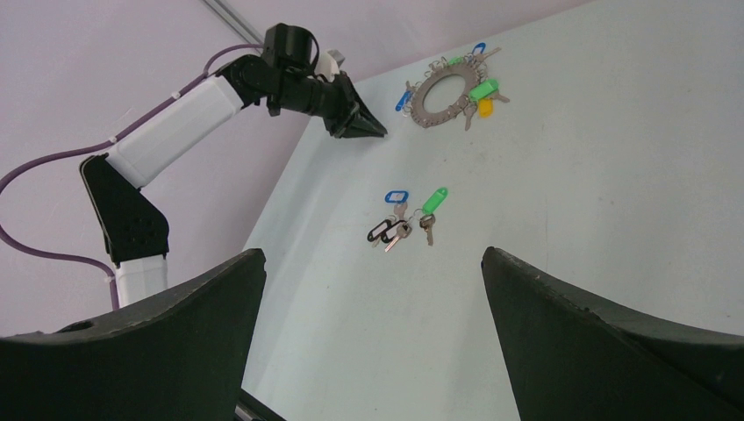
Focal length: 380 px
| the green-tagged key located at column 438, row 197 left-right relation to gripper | right |
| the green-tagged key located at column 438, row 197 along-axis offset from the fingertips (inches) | 11 |
